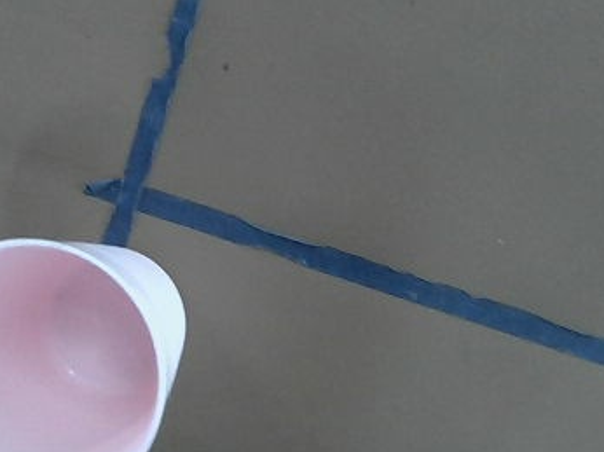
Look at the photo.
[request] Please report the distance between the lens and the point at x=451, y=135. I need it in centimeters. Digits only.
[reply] 30.1
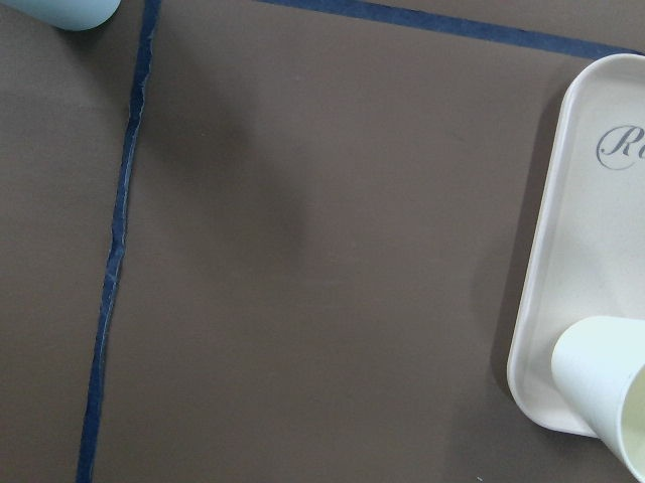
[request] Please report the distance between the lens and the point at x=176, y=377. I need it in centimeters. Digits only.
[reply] 28.0
